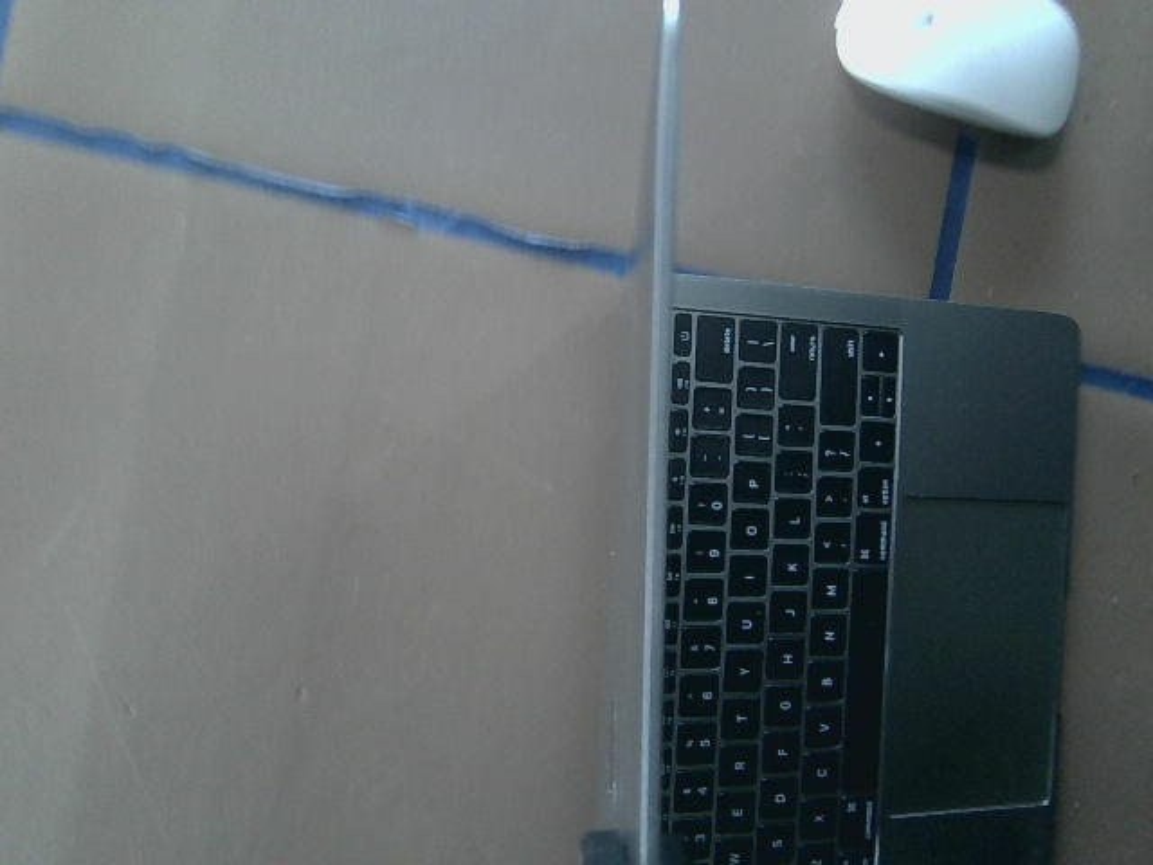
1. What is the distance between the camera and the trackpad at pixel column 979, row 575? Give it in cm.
35.2 centimetres.
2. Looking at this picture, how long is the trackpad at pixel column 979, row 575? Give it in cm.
12.8 centimetres.
